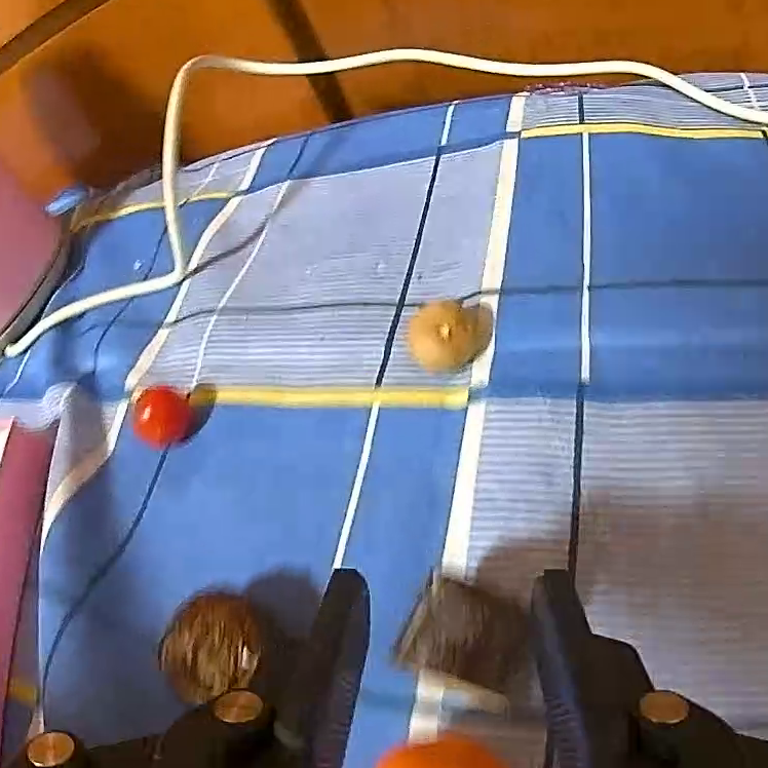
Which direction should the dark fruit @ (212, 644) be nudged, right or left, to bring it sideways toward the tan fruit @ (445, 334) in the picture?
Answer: right
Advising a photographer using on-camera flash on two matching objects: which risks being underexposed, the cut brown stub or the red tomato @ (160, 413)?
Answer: the red tomato
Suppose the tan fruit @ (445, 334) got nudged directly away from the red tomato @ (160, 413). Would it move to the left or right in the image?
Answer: right
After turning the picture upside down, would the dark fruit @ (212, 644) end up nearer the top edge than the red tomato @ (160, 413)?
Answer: yes
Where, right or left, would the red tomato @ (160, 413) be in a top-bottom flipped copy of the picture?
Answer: left
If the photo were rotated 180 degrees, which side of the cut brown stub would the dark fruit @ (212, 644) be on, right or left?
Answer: right
